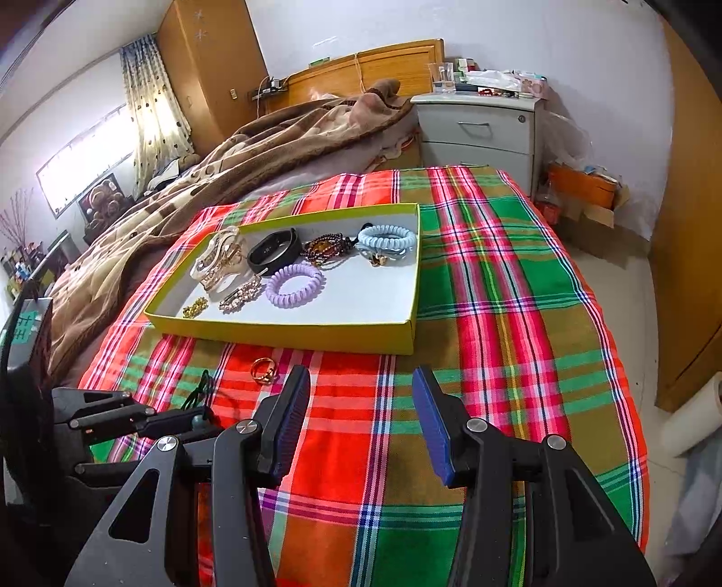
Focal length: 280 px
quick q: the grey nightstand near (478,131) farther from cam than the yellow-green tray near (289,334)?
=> Yes.
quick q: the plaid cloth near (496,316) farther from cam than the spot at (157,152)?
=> No.
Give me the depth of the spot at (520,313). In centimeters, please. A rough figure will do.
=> 18 centimeters.
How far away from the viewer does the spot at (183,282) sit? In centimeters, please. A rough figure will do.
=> 29 centimeters.
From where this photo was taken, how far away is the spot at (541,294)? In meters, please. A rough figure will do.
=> 0.19 meters.
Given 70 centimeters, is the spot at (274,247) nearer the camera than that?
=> Yes.
